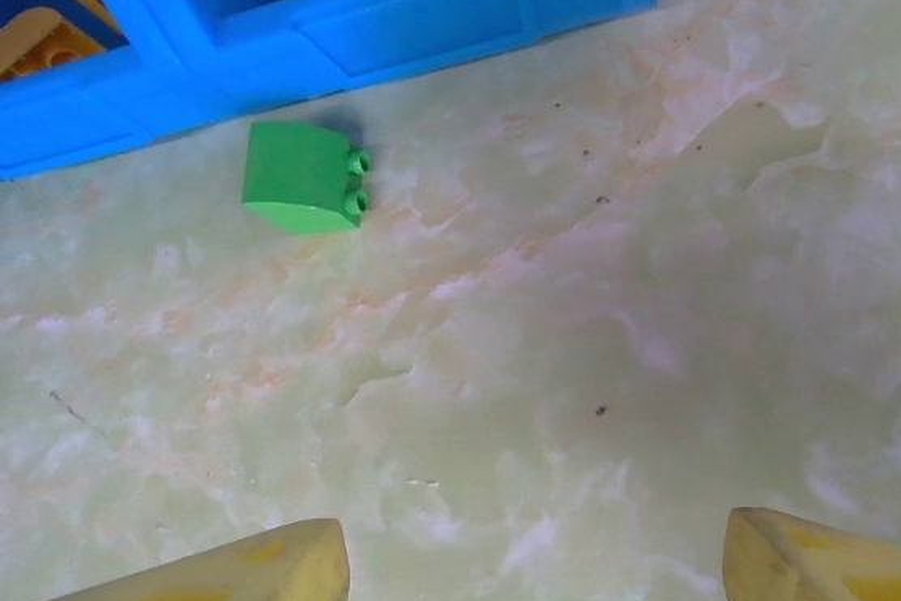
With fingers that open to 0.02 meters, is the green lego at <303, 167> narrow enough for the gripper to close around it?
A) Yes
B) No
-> B) No
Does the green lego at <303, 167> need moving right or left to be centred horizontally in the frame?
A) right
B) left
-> A) right
